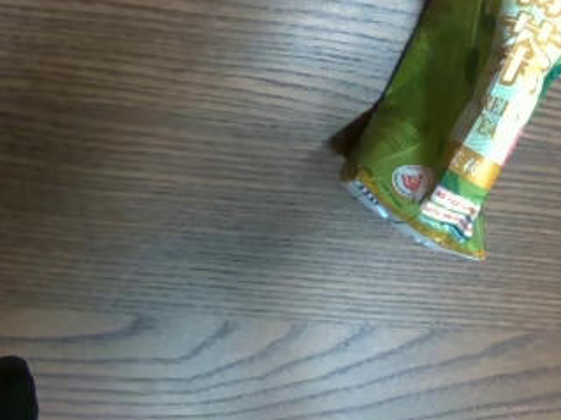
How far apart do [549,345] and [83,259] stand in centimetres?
21.8

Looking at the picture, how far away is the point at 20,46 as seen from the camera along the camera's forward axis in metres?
0.219

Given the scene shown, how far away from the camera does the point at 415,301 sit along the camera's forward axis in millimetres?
258

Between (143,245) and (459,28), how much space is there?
5.98 inches

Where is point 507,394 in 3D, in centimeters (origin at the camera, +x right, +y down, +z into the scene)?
(11.2, 9.1, 27.7)

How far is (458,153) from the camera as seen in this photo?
0.172m

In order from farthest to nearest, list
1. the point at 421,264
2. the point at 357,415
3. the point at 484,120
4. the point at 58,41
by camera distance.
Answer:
the point at 357,415 → the point at 421,264 → the point at 58,41 → the point at 484,120

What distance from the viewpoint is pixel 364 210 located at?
0.243 meters

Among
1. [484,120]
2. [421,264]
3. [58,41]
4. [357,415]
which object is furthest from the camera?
[357,415]

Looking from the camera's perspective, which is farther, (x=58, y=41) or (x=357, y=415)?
(x=357, y=415)

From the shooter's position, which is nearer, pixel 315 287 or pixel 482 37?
pixel 482 37

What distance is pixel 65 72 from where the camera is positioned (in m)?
0.222

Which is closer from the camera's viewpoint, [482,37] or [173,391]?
[482,37]

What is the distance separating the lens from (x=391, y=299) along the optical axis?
0.258 meters

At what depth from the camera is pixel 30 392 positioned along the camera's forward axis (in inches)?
3.94

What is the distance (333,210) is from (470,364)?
0.105 m

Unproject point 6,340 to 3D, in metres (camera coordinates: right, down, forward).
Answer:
(-0.118, 0.056, 0.258)

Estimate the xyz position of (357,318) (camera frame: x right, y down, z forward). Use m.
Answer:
(0.036, 0.049, 0.260)

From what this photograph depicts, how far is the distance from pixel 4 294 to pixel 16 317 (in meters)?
0.011

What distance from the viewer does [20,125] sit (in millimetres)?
228

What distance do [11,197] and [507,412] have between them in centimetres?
24.9

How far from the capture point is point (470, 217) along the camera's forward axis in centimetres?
17.6

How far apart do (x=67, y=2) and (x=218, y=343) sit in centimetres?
15.4
